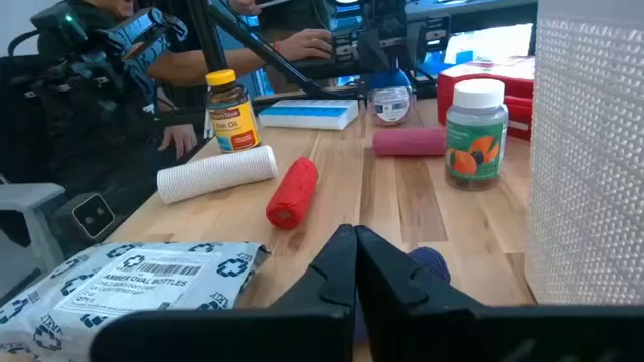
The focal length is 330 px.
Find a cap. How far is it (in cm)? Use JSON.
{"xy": [479, 94], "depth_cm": 33.2}
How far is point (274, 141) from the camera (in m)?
0.599
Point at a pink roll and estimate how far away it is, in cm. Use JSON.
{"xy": [398, 141], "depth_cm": 46.5}
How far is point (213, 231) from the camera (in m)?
0.382
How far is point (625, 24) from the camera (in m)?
0.118
